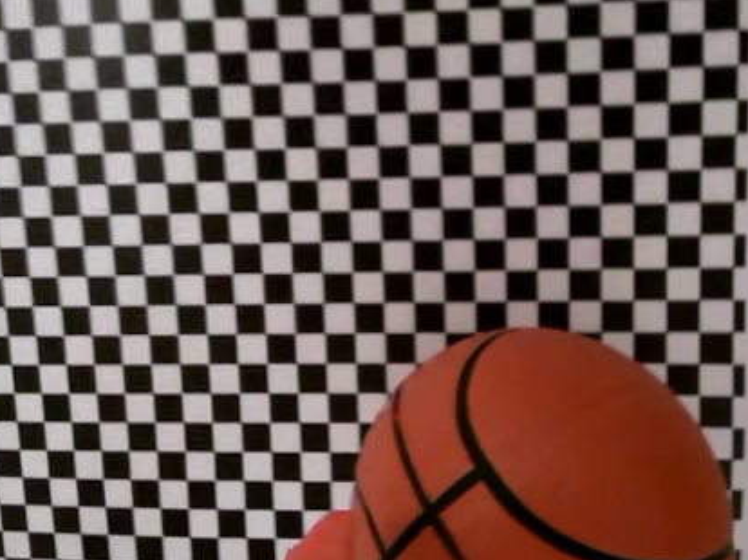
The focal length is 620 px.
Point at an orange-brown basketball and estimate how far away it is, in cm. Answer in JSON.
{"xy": [542, 504], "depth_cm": 7.9}
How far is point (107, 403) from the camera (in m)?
0.138
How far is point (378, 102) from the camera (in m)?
0.128
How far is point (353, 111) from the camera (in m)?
0.129
